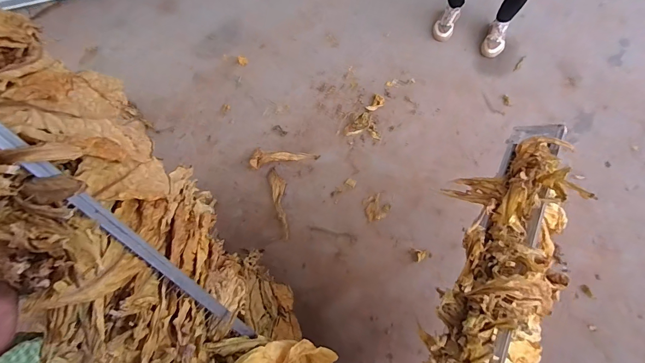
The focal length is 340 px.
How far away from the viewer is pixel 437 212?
52.84 inches

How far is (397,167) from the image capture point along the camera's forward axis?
141.0cm

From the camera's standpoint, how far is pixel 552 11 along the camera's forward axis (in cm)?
170.4

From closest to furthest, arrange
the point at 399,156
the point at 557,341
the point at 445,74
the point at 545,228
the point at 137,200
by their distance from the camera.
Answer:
1. the point at 137,200
2. the point at 545,228
3. the point at 557,341
4. the point at 399,156
5. the point at 445,74

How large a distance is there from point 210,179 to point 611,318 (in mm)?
1559

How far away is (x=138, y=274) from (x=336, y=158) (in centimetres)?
109.9

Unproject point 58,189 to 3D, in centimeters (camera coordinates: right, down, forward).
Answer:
(-27.2, 0.9, 34.5)

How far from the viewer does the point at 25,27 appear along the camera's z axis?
1.656ft

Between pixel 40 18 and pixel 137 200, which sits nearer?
pixel 137 200

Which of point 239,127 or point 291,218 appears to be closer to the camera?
point 291,218

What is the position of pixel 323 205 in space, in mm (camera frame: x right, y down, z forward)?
(3, 98, 1375)

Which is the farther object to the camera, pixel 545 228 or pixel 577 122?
pixel 577 122

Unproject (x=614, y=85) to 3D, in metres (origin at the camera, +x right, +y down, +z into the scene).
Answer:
(1.335, -0.441, 1.532)

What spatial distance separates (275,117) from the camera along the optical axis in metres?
1.540

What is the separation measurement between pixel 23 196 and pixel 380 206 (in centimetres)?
115.6

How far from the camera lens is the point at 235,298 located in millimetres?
661

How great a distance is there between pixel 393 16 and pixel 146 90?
51.24 inches

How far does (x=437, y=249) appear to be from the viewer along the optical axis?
4.188 ft

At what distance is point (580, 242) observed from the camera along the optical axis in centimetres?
124.1

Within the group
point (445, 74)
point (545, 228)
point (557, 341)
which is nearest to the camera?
point (545, 228)

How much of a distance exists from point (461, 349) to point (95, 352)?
0.496 metres

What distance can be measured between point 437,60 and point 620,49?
0.872 meters

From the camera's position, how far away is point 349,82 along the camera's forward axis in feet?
5.276
